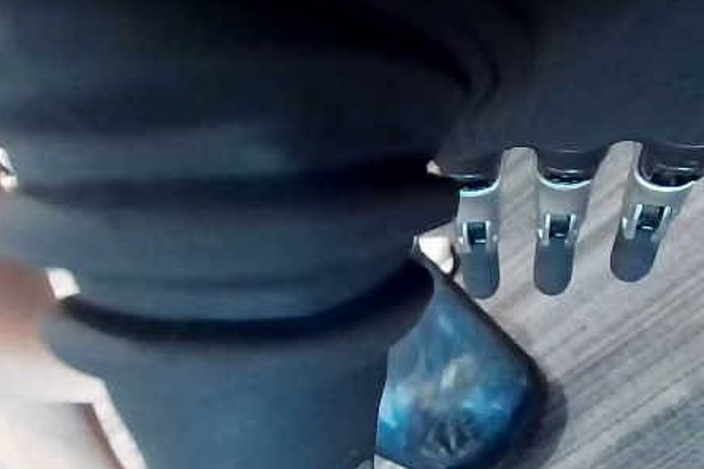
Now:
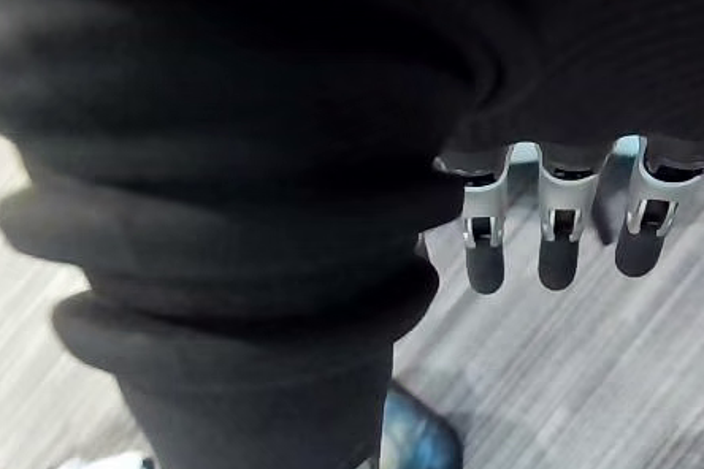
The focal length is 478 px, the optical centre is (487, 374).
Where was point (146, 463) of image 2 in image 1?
hidden
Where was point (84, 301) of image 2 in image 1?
on the gripper
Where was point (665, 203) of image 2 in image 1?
on the gripper
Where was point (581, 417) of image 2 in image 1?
out of view
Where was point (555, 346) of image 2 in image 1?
[697, 307]
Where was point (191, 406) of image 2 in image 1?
on the gripper
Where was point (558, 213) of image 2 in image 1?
on the gripper
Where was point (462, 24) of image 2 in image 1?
on the gripper
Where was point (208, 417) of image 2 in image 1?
on the gripper
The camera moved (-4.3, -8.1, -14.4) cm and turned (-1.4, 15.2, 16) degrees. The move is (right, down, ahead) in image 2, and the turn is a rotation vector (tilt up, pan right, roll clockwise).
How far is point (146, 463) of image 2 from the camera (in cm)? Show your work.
Same point in image 1: hidden, so can't triangulate
Estimated depth ≈ 97.4 cm
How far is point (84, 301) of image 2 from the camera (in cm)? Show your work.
Same point in image 1: it moves with the camera, so can't triangulate
Estimated depth ≈ 6.4 cm
